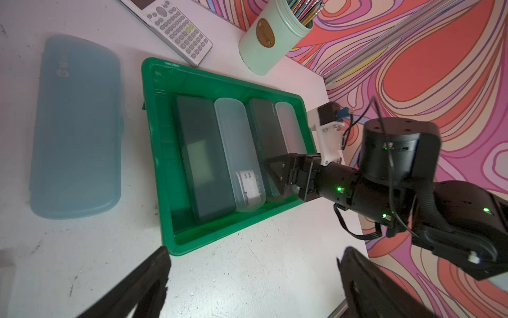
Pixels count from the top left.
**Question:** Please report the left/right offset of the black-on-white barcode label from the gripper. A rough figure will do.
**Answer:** Around 1 cm left.

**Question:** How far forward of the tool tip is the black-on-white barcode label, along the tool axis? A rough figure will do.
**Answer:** 23 cm or so.

